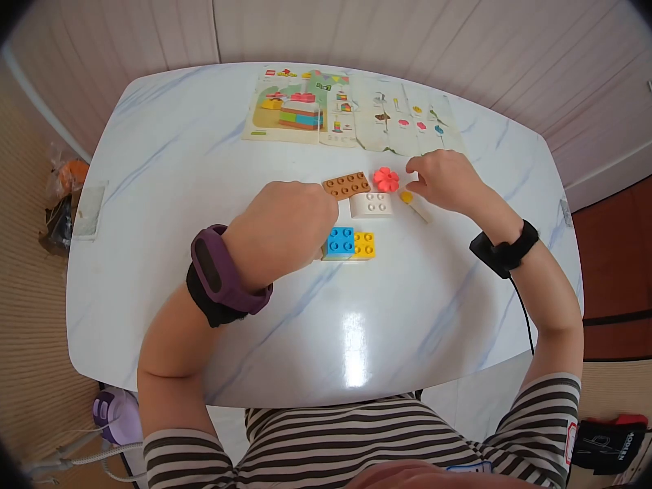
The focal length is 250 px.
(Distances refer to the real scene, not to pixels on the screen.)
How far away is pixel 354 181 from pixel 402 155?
4.35 inches

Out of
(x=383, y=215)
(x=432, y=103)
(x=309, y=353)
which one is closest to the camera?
(x=309, y=353)

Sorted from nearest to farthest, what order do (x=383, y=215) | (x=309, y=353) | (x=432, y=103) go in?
(x=309, y=353), (x=383, y=215), (x=432, y=103)

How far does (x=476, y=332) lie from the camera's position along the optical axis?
33.8 cm

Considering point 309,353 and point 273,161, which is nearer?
point 309,353

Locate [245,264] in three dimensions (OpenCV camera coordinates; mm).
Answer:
(-54, 14, 164)

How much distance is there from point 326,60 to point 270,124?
0.223 metres

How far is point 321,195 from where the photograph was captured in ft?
0.661

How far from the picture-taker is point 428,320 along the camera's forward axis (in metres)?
0.331

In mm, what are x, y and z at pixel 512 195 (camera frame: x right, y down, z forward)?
(395, -105, 419)

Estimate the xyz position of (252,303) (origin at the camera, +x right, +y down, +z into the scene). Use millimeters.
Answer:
(-50, 40, 162)

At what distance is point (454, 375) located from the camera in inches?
12.55

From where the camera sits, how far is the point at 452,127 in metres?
0.434

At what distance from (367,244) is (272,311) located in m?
0.146

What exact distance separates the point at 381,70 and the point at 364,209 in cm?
36.6

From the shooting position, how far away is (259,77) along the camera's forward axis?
0.383m

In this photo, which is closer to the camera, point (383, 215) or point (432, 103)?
point (383, 215)

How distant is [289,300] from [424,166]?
9.17 inches

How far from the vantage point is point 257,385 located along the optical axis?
0.905ft

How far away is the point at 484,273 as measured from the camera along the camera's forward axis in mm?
362

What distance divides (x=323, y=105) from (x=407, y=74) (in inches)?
9.91

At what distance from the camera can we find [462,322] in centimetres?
33.8
